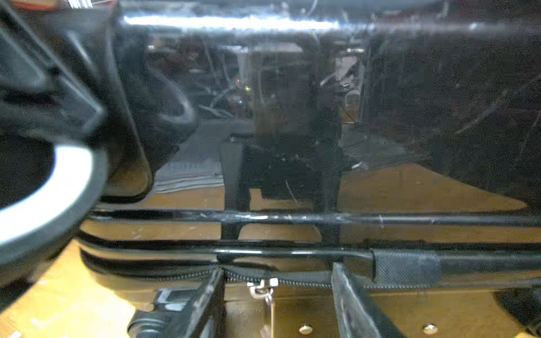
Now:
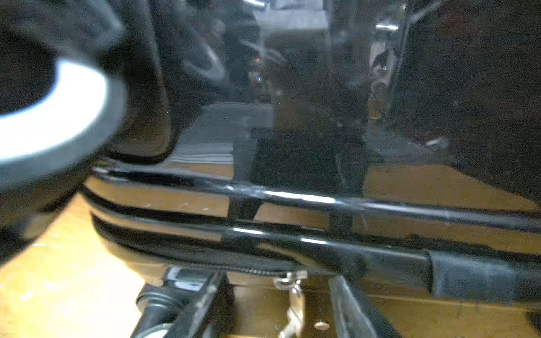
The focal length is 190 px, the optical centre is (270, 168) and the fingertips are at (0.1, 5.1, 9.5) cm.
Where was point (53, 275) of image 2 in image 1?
[42, 311]
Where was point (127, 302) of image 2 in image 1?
[119, 330]
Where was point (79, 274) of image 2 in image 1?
[69, 308]
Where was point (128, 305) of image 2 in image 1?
[120, 333]
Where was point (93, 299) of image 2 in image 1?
[84, 331]
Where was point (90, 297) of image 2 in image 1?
[81, 330]
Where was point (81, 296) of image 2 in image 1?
[71, 330]
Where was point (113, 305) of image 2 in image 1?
[104, 335]
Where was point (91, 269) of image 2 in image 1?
[81, 302]
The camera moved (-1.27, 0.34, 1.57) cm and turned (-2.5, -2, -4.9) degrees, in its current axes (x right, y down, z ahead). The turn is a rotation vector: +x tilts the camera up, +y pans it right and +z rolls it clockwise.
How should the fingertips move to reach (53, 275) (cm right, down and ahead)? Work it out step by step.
Same point in image 1: (42, 311)
Lens distortion: small
With the camera's turn undone = (42, 311) rotated by (2.5, 2, 4.9) degrees = (53, 275)
Shift in x = 53 - 53 = 0 px, too small to triangulate
Estimated depth ≈ 19.7 cm
Right of the camera ≈ -22.6 cm
Down from the camera ≈ 10.4 cm
Offset = (right, down, depth) - fingertips = (-22.6, 10.4, 19.7) - (0.1, 5.1, 9.5) = (-22.7, 5.3, 10.2) cm
Is that point where the fingertips would close? no
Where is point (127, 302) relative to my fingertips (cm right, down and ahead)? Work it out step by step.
Same point in image 1: (119, 330)
Lens distortion: small
With the camera's turn undone = (119, 330) rotated by (2.5, 2, 4.9) degrees = (122, 300)
Shift in x = 122 - 127 = -5 px, too small to triangulate
Estimated depth ≈ 17.8 cm
Right of the camera ≈ -13.4 cm
Down from the camera ≈ 11.8 cm
Offset = (right, down, depth) - fingertips = (-13.4, 11.8, 17.8) - (0.1, 5.1, 9.5) = (-13.5, 6.7, 8.3) cm
Is that point where the fingertips would close? no
